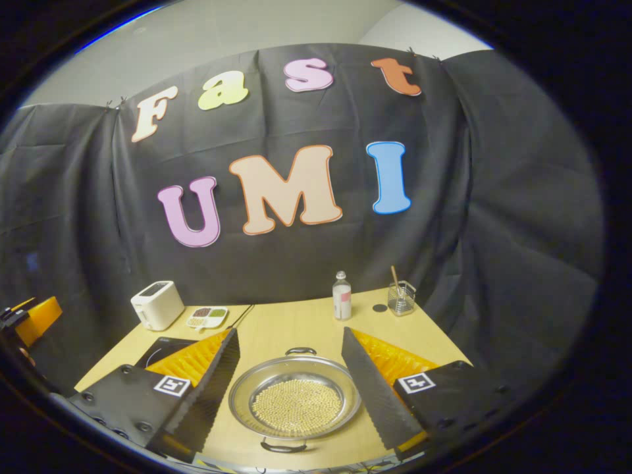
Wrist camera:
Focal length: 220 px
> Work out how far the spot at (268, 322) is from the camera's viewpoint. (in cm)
Roughly 69.0 centimetres from the viewpoint.
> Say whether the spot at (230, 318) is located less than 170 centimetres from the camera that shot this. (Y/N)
Y
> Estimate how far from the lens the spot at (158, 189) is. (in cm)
Roughly 72.3 centimetres.
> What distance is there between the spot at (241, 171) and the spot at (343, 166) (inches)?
I'd say 14.8 inches.
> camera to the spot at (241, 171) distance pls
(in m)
Approximately 0.717 metres.
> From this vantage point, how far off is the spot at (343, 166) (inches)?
It's 29.1 inches away.
